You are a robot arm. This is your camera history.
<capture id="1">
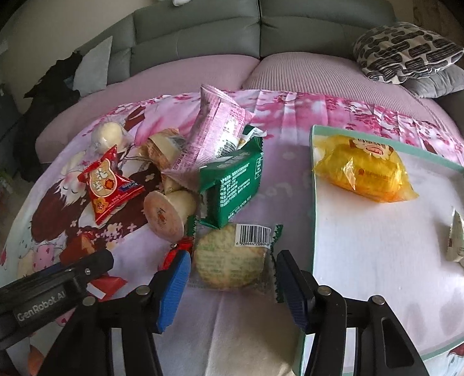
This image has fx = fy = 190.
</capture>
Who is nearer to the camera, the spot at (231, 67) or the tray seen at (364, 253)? The tray seen at (364, 253).
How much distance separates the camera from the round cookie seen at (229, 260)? 4.8 in or so.
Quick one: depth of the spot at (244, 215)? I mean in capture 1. Maybe 6.6 in.
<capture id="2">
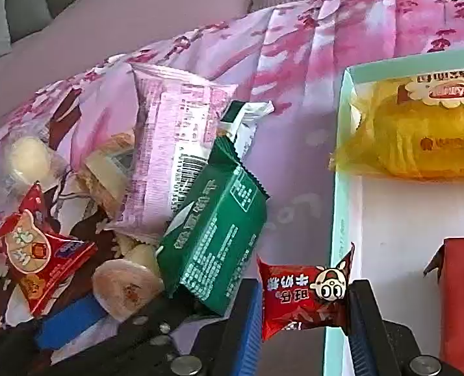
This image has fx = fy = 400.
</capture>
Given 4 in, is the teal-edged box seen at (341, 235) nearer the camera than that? No
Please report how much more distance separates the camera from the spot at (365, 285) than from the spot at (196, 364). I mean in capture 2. The gap is 1.1 in.
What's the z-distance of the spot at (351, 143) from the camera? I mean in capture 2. I'd estimate 7.3 in.
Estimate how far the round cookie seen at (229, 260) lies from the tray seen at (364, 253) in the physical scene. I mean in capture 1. Straight line: 4.3 in.
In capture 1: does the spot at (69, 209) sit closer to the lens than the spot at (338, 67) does Yes
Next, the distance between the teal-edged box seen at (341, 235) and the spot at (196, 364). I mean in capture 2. It's about 3.9 in.
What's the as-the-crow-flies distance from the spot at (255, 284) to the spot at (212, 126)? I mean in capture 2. ~4.9 in
